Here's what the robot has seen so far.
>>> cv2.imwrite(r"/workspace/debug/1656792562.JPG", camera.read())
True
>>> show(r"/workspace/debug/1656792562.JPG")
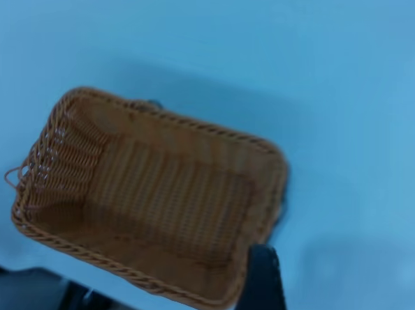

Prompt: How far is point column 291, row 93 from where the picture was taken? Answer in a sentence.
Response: The depth is 598 millimeters.

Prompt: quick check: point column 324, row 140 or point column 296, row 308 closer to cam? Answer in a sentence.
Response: Point column 296, row 308 is nearer the lens.

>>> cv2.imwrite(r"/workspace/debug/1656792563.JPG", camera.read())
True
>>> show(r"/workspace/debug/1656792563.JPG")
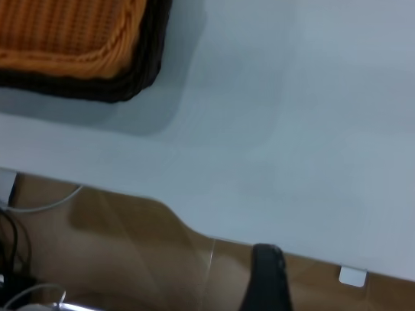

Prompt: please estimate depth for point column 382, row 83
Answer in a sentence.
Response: That's 449 millimeters.

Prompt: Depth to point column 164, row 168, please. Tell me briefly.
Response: Estimated at 457 millimeters.

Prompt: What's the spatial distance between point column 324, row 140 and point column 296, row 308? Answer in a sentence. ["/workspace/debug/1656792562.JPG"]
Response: It comes to 509 millimeters.

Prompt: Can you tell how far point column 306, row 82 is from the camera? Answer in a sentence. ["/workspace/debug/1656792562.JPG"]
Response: It's about 597 millimeters away.

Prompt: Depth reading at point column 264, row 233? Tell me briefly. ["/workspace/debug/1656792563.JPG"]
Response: 433 millimeters from the camera.

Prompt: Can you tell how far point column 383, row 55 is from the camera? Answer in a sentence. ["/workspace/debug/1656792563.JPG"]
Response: It's 455 millimeters away.

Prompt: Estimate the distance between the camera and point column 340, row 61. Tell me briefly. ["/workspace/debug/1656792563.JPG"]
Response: Somewhere near 459 millimeters.

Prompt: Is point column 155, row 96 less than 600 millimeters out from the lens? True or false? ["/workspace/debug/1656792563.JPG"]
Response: True

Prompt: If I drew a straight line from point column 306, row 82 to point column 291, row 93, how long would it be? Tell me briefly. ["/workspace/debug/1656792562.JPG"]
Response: Approximately 26 millimeters.

